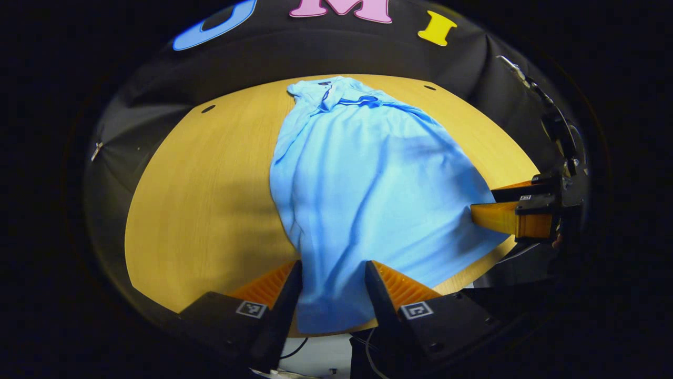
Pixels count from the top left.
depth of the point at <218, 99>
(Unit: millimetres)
417 mm.
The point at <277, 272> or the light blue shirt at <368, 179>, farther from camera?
The light blue shirt at <368, 179>.
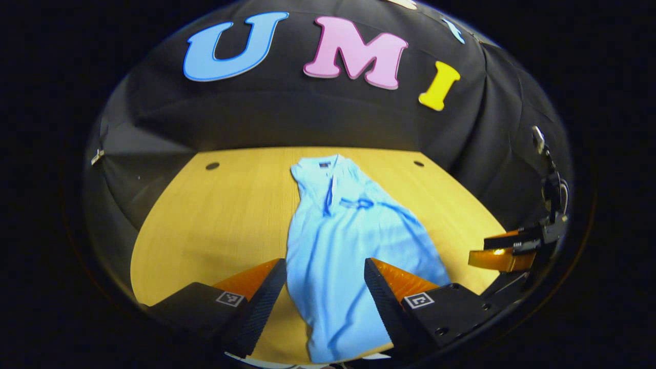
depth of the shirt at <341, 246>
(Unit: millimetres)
277 mm.
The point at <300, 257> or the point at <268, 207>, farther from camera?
The point at <268, 207>.
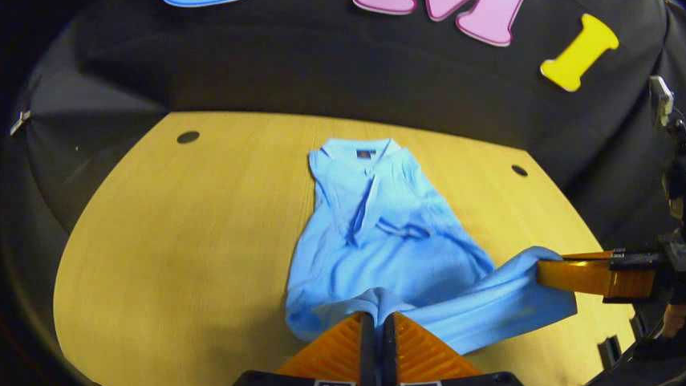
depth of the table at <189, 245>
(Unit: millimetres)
300 mm.
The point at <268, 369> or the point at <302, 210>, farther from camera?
The point at <302, 210>.
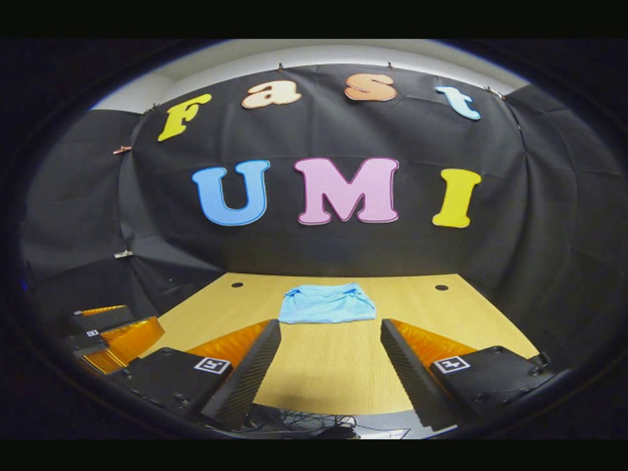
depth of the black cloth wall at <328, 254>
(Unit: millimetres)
807 mm.
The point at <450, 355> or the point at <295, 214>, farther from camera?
The point at <295, 214>.
